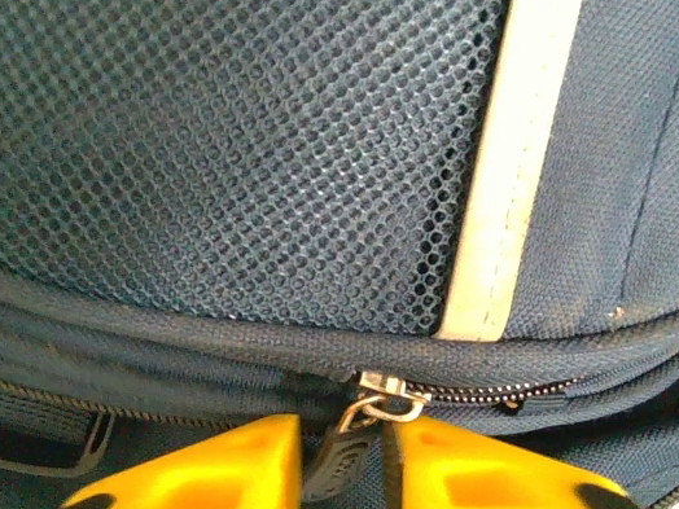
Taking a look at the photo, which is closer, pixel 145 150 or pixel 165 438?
pixel 145 150

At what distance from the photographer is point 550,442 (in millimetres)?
117

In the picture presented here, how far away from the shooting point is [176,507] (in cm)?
6.6

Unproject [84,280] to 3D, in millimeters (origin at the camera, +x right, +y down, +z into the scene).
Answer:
(-45, 5, 89)

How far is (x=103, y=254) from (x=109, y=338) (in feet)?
0.058

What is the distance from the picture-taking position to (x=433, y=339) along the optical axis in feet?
0.304

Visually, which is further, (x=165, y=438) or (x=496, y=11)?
(x=165, y=438)

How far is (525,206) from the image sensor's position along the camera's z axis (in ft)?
0.293

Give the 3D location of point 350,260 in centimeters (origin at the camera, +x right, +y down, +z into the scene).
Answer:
(0.2, 0.1, 9.0)

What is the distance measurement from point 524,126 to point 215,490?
7.3 cm

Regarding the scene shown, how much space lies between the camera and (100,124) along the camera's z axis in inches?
3.06

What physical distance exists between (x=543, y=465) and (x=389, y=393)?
1.16 inches

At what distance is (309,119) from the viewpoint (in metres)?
0.080

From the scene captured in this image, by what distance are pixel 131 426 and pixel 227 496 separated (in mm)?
54

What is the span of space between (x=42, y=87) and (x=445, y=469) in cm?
8.1

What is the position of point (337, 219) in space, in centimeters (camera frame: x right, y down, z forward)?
(0.0, -0.6, 8.6)

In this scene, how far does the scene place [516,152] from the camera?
0.086m

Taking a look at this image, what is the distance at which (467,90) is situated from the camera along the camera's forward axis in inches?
3.20

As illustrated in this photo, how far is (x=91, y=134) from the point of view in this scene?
3.06 inches

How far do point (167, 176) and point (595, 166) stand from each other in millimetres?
75

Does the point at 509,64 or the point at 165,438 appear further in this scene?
the point at 165,438
